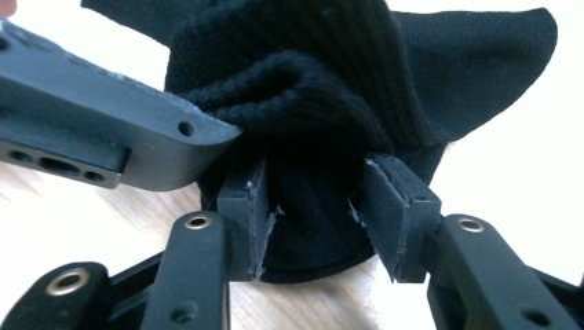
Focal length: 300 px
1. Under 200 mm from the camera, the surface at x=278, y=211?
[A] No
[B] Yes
[B] Yes
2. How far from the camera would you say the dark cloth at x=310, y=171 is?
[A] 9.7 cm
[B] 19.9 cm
[A] 9.7 cm
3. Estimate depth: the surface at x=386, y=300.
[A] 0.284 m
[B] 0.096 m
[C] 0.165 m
[B] 0.096 m
